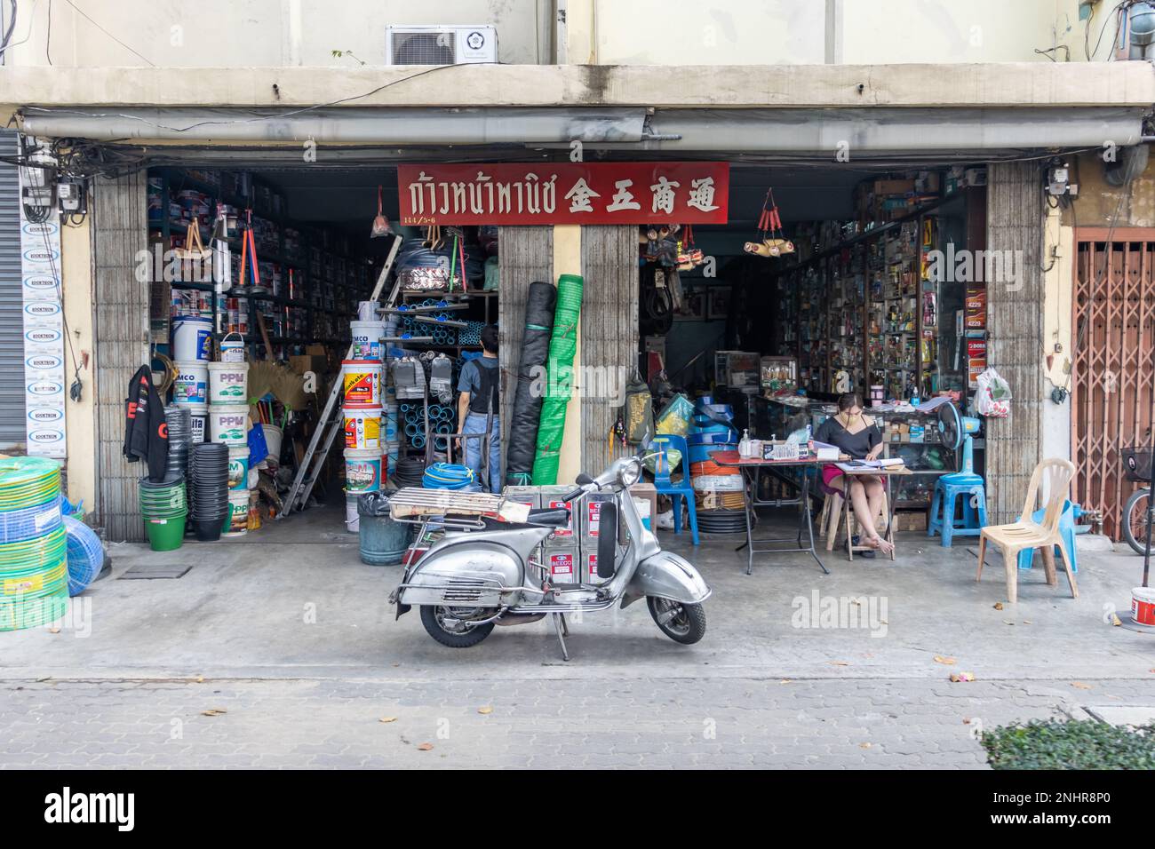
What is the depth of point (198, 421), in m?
8.828
